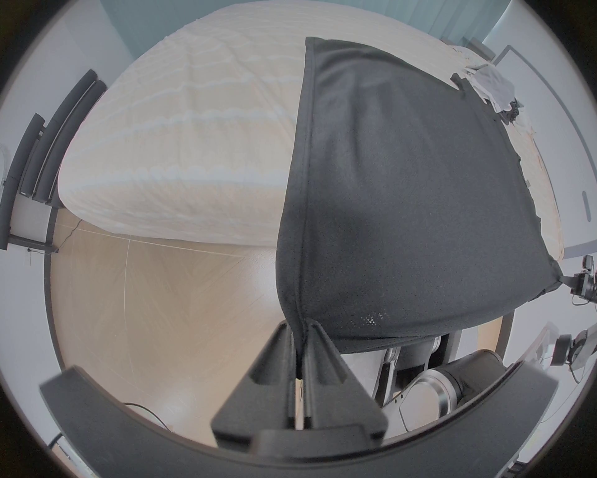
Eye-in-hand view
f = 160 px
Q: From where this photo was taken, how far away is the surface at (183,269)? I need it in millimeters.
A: Its depth is about 531 mm.
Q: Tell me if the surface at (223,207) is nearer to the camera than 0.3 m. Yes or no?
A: Yes.
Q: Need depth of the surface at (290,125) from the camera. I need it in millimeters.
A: 141 mm or so.
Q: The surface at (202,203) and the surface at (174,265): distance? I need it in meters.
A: They're about 0.54 m apart.
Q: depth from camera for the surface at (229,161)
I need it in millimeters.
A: The depth is 139 mm.
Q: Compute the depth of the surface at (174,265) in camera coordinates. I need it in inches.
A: Roughly 21 in.
